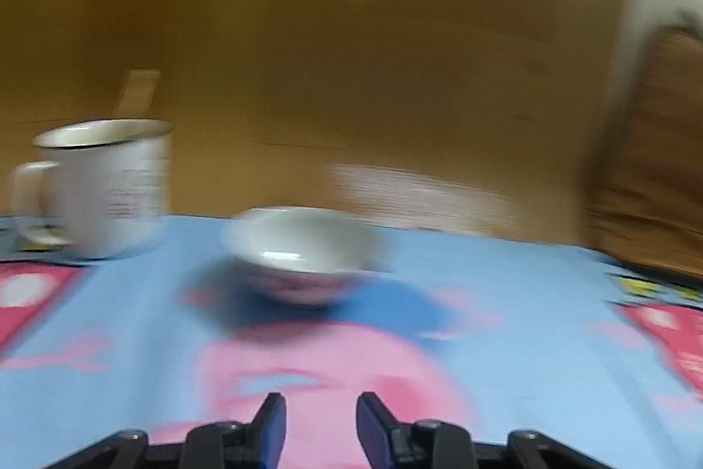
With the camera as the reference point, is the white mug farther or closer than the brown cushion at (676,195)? closer
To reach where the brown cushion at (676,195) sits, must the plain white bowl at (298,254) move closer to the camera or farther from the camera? farther
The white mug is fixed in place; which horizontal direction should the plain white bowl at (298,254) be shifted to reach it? left
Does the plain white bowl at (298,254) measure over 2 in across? Yes
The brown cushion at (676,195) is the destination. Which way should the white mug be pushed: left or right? right
